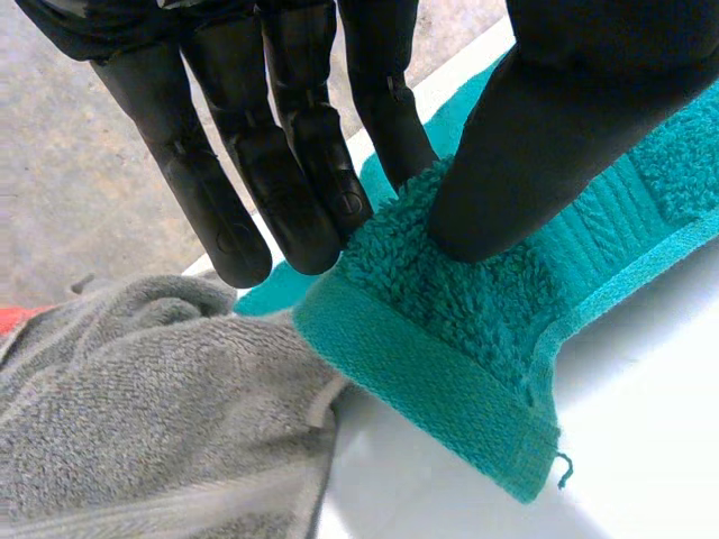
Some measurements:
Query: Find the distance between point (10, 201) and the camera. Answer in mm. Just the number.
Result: 535
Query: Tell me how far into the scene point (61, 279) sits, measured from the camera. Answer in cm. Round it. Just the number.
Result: 58
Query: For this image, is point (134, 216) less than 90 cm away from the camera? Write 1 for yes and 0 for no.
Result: 1
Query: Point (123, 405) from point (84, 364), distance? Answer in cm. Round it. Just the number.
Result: 3
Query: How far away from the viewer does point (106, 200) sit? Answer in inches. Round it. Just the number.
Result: 23
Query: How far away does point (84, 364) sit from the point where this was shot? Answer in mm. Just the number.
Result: 216
